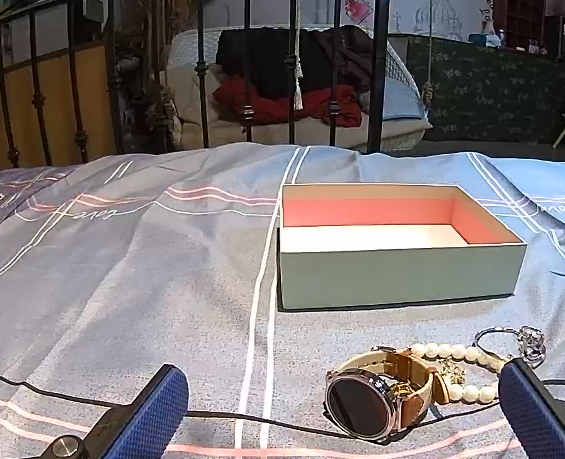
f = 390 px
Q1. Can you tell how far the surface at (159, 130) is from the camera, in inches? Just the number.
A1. 55.3

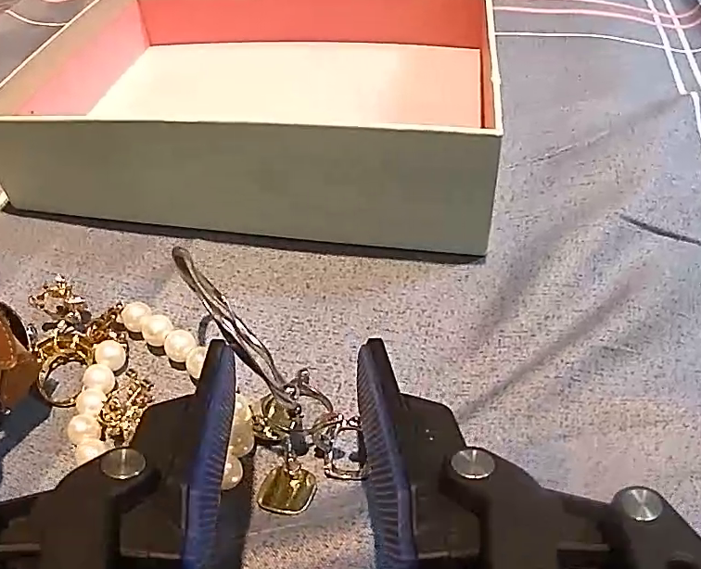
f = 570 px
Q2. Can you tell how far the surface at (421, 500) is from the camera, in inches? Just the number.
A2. 3.1

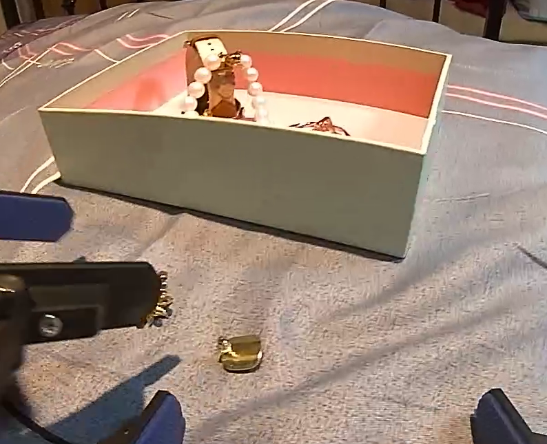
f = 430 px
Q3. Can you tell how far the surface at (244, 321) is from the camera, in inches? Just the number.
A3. 5.7

